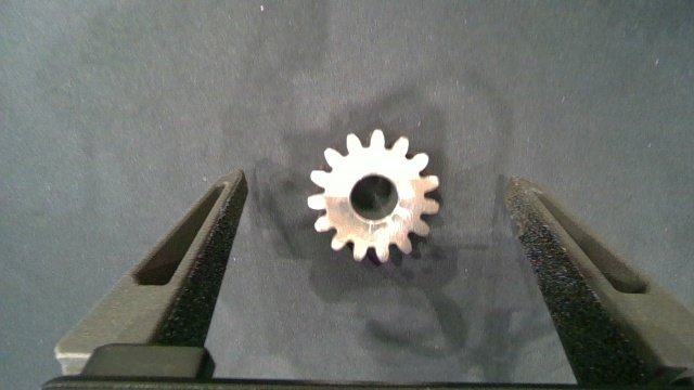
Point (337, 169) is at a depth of 11.3cm.
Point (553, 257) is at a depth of 9.4cm.
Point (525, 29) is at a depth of 12.9cm.
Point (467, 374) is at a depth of 15.3cm.
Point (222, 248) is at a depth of 10.2cm.
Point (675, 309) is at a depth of 7.3cm.
